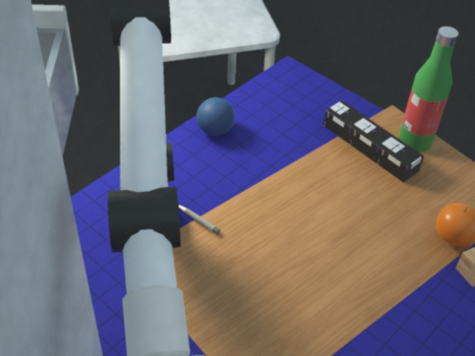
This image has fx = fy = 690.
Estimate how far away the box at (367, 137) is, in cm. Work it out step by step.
Actual span ≈ 19.2 cm
Opposite edges: (327, 109), (417, 172)
Apparent span = sqrt((417 - 327)^2 + (172 - 109)^2) = 110 px
Depth = focal length * actual span / apparent span = 690 * 19.2 / 110 = 120.4 cm
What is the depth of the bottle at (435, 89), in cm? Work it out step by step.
Actual span ≈ 5.9 cm
Opposite edges: (413, 83), (448, 94)
Apparent span = sqrt((448 - 413)^2 + (94 - 83)^2) = 37 px
Depth = focal length * actual span / apparent span = 690 * 5.9 / 37 = 110.0 cm
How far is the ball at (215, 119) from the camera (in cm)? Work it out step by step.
Actual span ≈ 6.4 cm
Opposite edges: (215, 98), (215, 135)
Apparent span = 135 - 98 = 37 px
Depth = focal length * actual span / apparent span = 690 * 6.4 / 37 = 119.4 cm
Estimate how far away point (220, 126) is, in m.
1.19
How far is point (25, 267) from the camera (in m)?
0.52
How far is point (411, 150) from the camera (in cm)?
116.3
